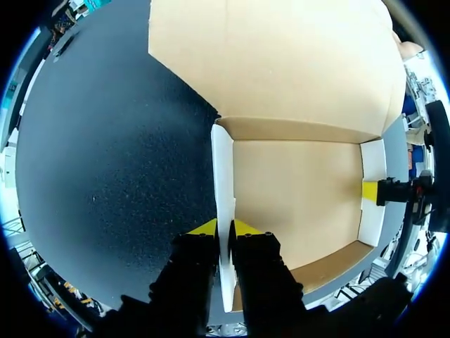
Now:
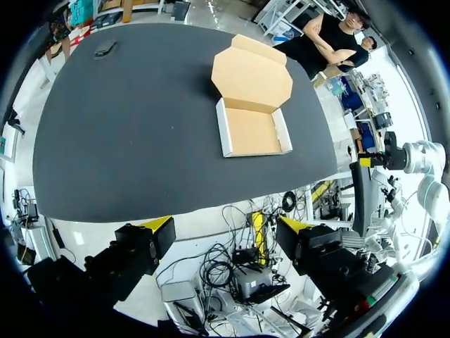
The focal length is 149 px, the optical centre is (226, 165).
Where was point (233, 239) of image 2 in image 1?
hidden
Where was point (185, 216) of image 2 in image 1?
hidden
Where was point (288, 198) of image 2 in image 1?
hidden
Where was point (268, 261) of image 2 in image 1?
hidden
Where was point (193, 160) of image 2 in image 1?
[139, 276]
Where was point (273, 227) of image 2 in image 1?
hidden
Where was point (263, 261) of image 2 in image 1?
hidden
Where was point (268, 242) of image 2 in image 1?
hidden
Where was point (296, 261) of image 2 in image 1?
on the gripper
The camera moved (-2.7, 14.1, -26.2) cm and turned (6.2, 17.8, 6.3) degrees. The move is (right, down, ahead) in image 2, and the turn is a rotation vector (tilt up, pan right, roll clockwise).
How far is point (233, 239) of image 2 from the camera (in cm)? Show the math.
In image 1: hidden, so can't triangulate
Depth ≈ 99.9 cm
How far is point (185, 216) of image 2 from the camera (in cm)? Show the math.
In image 1: hidden, so can't triangulate
Depth ≈ 96.4 cm
